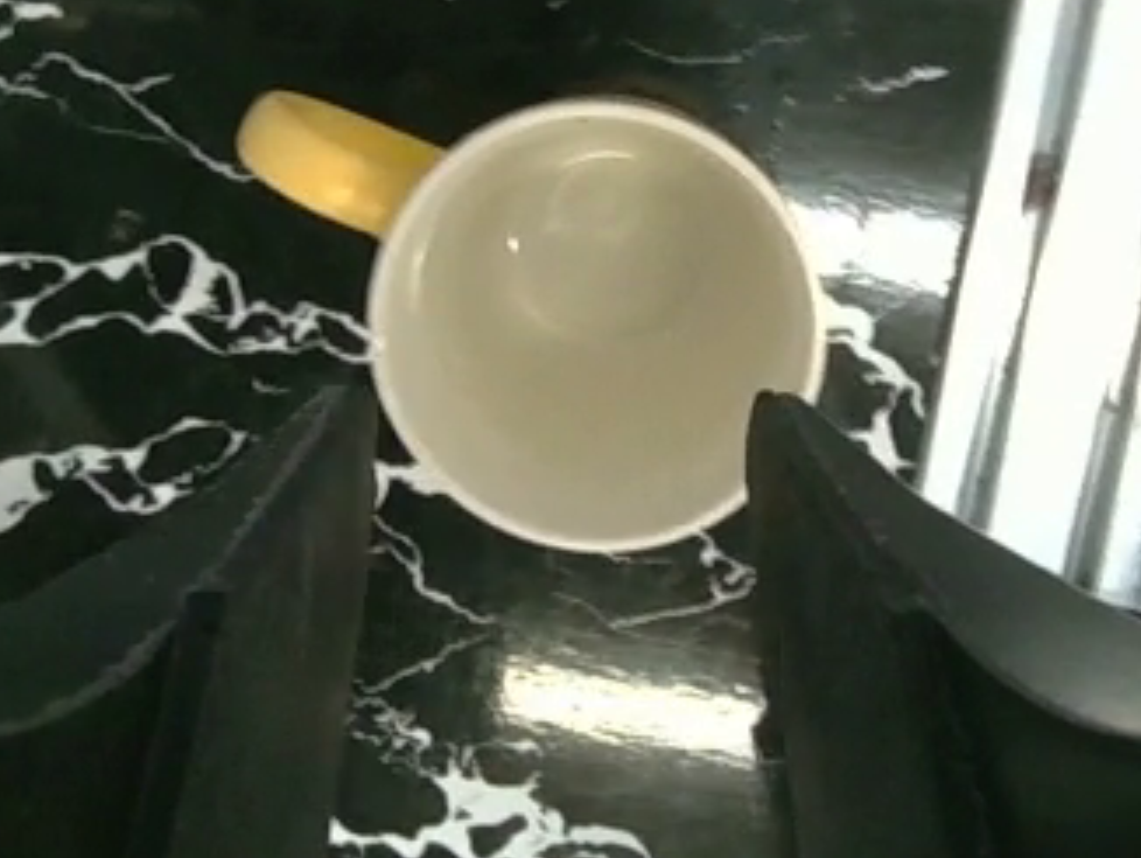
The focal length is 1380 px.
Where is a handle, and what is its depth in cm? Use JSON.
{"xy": [337, 162], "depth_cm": 25.1}
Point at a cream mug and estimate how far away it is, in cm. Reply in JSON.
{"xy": [596, 281], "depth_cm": 33.5}
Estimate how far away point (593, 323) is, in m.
0.335
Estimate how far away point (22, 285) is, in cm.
35.5
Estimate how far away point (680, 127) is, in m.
0.237
